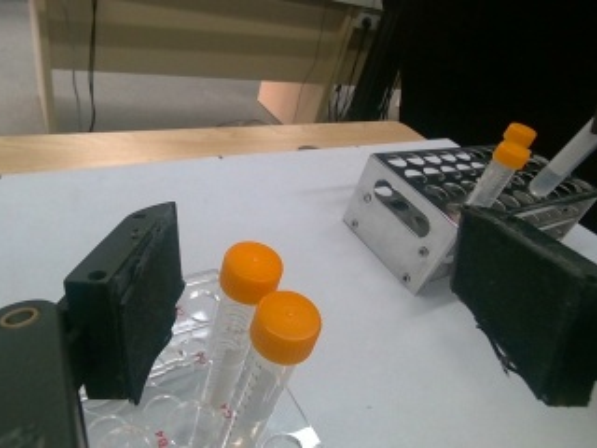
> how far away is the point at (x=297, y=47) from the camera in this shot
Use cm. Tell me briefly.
About 166 cm from the camera.
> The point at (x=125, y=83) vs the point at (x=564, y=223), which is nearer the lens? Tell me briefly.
Looks like the point at (x=564, y=223).
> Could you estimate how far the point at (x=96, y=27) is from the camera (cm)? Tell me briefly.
Somewhere near 127 cm.
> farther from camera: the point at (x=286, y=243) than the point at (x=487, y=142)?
No
